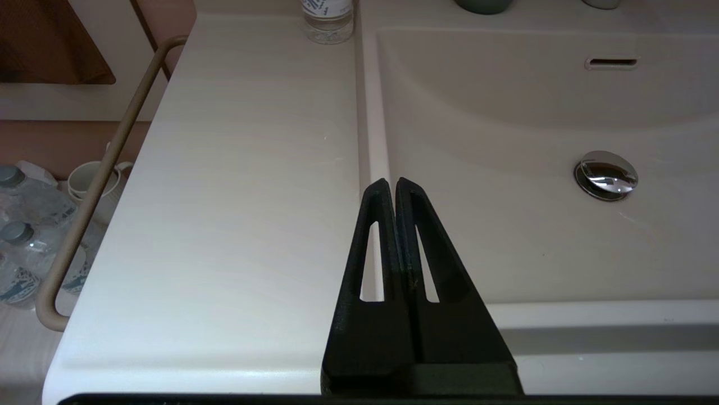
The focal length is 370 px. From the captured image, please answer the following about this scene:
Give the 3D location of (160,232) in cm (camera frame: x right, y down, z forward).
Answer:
(-16.1, 2.1, 29.5)

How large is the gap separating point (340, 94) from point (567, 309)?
0.319 meters

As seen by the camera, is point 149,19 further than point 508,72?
Yes

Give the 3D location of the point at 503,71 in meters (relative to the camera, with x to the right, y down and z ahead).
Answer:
(0.179, -0.167, 0.446)

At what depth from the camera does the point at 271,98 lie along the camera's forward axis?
413 millimetres

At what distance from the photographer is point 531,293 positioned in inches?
13.75

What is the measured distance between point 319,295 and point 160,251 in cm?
13.0

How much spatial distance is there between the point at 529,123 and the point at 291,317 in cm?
40.6

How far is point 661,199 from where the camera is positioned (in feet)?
1.379

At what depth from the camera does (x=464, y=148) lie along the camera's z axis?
45.6 centimetres

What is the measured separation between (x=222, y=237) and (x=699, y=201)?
52.2 cm

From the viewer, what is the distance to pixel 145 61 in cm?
57.5

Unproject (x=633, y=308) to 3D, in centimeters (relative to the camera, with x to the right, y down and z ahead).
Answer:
(17.5, 6.5, 22.7)

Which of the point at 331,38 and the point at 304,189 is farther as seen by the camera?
the point at 331,38

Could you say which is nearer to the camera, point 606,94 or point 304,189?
point 304,189

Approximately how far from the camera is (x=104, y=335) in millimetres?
246

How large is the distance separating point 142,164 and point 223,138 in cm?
7.7

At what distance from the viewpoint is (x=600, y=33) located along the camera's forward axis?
0.420m

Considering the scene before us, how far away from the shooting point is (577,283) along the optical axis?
1.174ft

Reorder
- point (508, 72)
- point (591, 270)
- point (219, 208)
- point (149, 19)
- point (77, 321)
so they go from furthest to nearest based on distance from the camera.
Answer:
1. point (149, 19)
2. point (508, 72)
3. point (591, 270)
4. point (219, 208)
5. point (77, 321)

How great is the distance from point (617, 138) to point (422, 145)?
0.275m

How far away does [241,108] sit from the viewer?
15.66 inches

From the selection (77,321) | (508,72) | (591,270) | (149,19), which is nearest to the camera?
(77,321)
